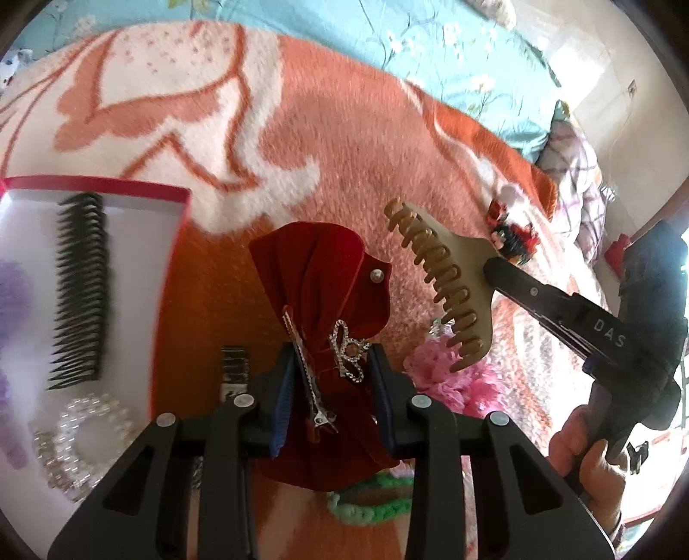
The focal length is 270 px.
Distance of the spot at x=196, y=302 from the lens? That's 15.9 centimeters.
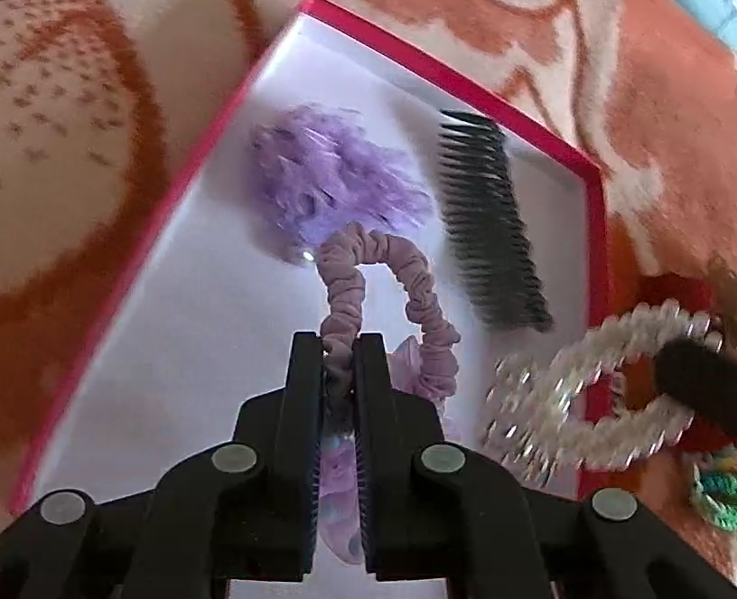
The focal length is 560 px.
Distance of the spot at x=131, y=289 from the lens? That's 18.6 centimeters.
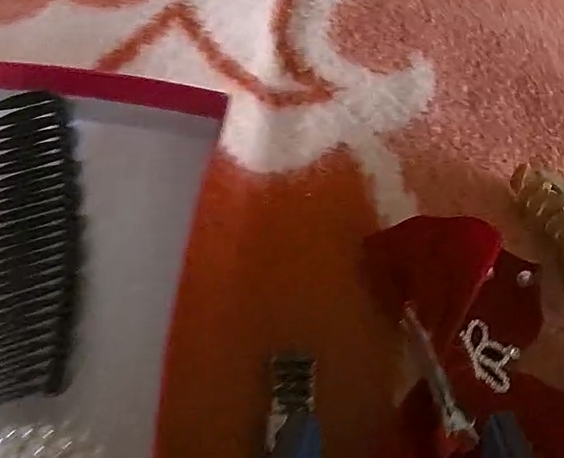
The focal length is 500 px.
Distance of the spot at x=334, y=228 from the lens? That's 21.8 centimeters.
